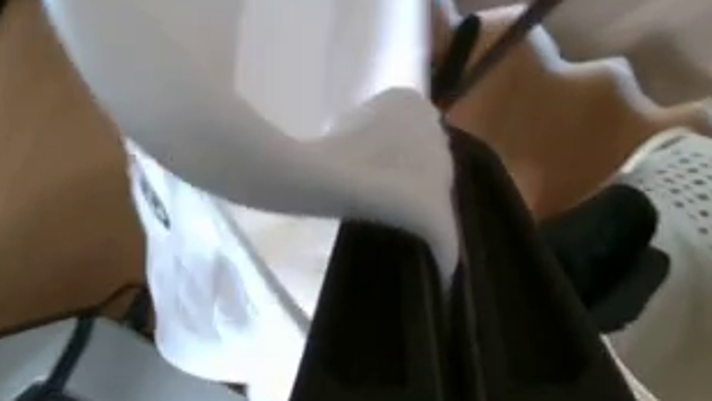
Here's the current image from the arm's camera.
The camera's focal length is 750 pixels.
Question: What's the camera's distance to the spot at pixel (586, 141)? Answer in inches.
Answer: 54.5 in

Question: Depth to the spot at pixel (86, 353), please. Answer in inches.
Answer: 38.6 in

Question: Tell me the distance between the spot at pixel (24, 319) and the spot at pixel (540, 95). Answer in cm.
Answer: 97.2 cm

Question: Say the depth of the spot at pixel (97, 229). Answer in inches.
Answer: 49.3 in

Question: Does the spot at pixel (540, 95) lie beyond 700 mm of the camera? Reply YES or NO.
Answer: YES

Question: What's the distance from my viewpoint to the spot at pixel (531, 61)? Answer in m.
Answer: 1.392 m

